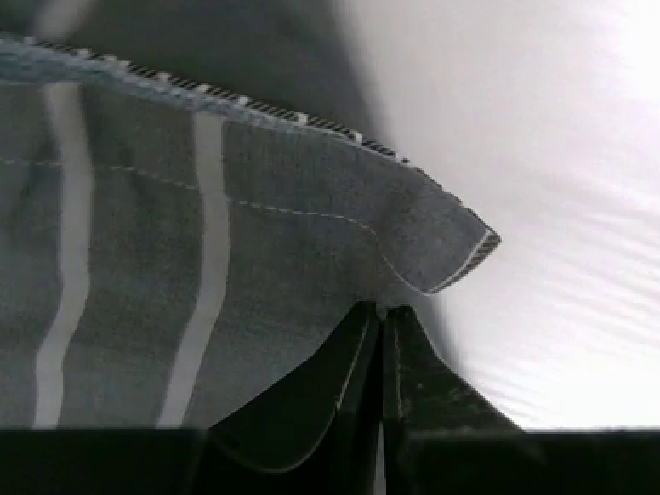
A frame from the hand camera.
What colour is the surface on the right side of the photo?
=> White
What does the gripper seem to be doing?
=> It seems to be handling or about to grasp a piece of fabric, perhaps to fold or move it.
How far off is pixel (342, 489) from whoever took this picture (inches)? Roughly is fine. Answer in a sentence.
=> The distance from the camera to pixel (342, 489) comes out to 3 inches.
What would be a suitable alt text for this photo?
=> Close-up of a dark gripper near the stitched edge of a grey striped cloth.
